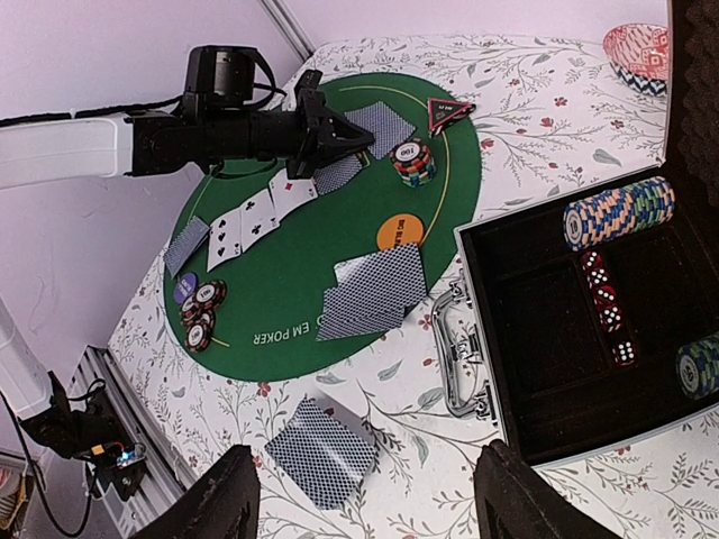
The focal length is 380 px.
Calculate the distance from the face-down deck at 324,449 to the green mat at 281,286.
7.4 inches
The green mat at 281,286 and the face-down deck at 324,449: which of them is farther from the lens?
the green mat
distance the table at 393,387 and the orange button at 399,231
6.0 inches
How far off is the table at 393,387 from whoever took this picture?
12.3 inches
